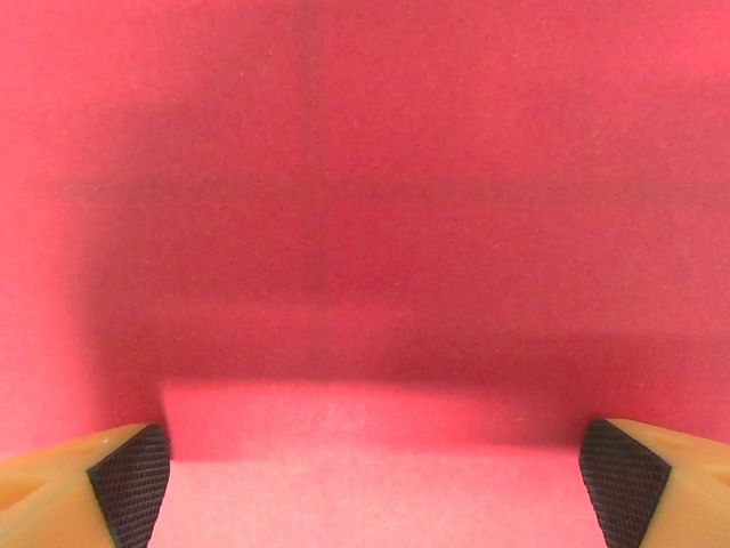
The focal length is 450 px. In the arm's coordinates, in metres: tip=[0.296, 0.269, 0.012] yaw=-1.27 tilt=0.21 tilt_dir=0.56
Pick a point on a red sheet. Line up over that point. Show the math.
Red sheet: at (365, 206)
Spot straight below the gripper: (374, 441)
Offset right in the picture ≈ 0.000 m
Offset up in the picture ≈ 0.049 m
Picture right, in the arm's axes = (cos(yaw), sin(yaw)) = (cos(-1.27), sin(-1.27)) = (0.296, -0.955)
Picture up, in the arm's axes = (-sin(yaw), cos(yaw)) = (0.955, 0.296)
Move = offset right × picture right + offset up × picture up = 0.000 × (0.296, -0.955) + 0.049 × (0.955, 0.296) = (0.047, 0.015) m
Target = tip + move = (0.296, 0.269) + (0.047, 0.015) = (0.343, 0.284) m
Length of the move = √(0.047² + 0.015²) = 0.049 m
Lined up before moving (within 0.02 m)? 0.049 ≥ 0.02, so no
